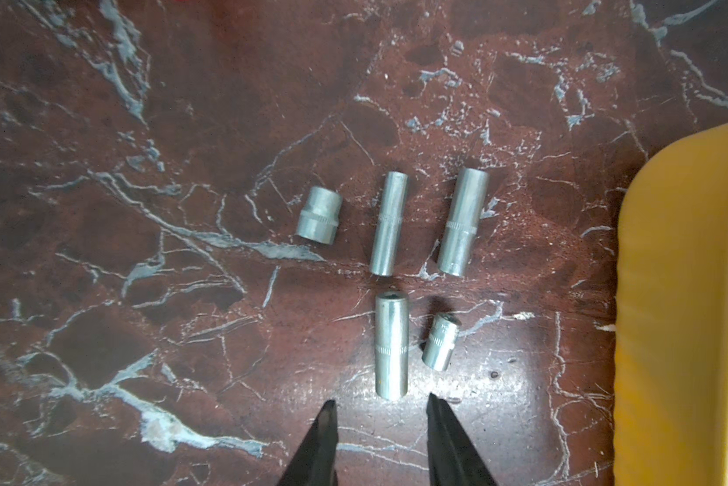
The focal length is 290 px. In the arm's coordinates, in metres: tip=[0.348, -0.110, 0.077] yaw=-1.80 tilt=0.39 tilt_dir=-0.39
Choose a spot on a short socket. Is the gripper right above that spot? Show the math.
Short socket: at (319, 214)
Going straight down, the gripper lands at: (378, 347)
Error right in the picture ≈ -0.026 m
Error up in the picture ≈ 0.061 m
Picture right, in the arm's axes = (cos(yaw), sin(yaw)) = (cos(-1.80), sin(-1.80)) = (-0.227, -0.974)
Picture up, in the arm's axes = (-sin(yaw), cos(yaw)) = (0.974, -0.227)
Move = error right × picture right + error up × picture up = -0.026 × (-0.227, -0.974) + 0.061 × (0.974, -0.227) = (0.065, 0.011) m
Goal = tip + move = (0.348, -0.110) + (0.065, 0.011) = (0.413, -0.099) m
Distance to move = √(0.065² + 0.011²) = 0.066 m
Lined up (within 0.02 m)? 0.066 ≥ 0.02, so no
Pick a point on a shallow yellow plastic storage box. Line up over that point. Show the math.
Shallow yellow plastic storage box: at (692, 269)
Going straight down, the gripper lands at: (378, 347)
Error right in the picture ≈ 0.114 m
Error up in the picture ≈ 0.041 m
Picture right, in the arm's axes = (cos(yaw), sin(yaw)) = (cos(-1.80), sin(-1.80)) = (-0.227, -0.974)
Picture up, in the arm's axes = (-sin(yaw), cos(yaw)) = (0.974, -0.227)
Move = error right × picture right + error up × picture up = 0.114 × (-0.227, -0.974) + 0.041 × (0.974, -0.227) = (0.014, -0.120) m
Goal = tip + move = (0.348, -0.110) + (0.014, -0.120) = (0.362, -0.230) m
Distance to move = √(0.014² + (-0.120)²) = 0.121 m
Lined up before moving (within 0.02 m)? 0.121 ≥ 0.02, so no
